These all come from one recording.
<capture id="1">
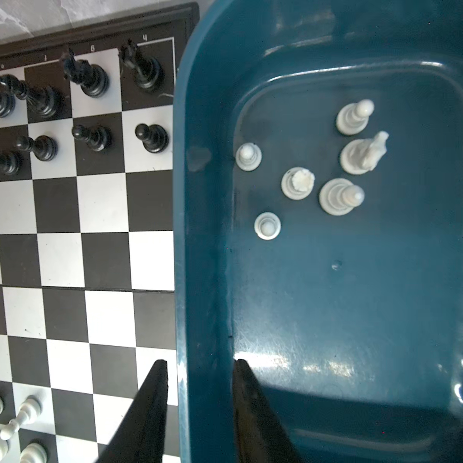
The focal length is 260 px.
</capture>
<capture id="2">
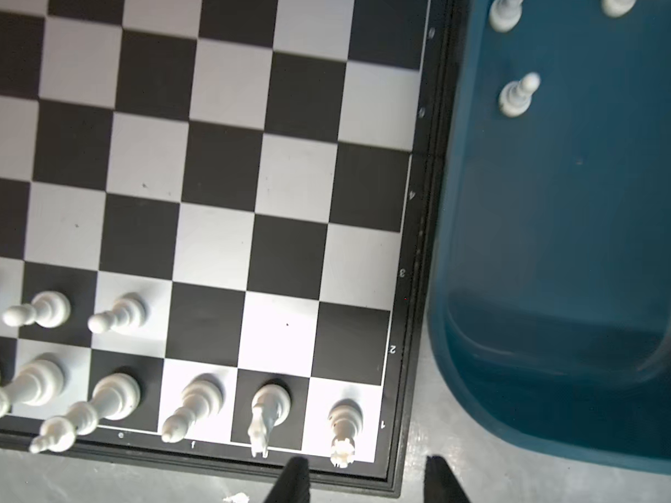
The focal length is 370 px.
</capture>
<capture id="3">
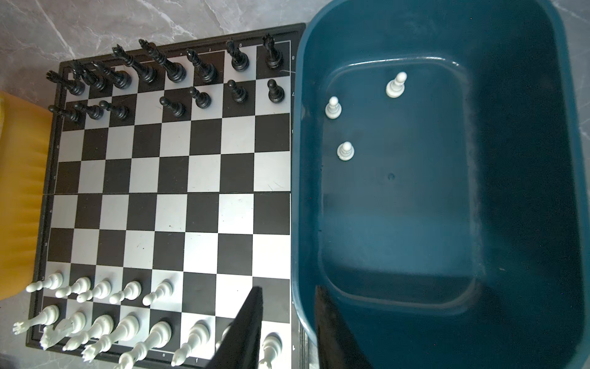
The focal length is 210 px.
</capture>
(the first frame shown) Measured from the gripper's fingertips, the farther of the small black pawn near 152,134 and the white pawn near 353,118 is the white pawn.
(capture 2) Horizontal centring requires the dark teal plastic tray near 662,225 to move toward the left.
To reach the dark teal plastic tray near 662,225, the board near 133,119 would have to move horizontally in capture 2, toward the right.
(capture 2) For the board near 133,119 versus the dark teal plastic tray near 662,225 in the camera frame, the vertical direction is up.
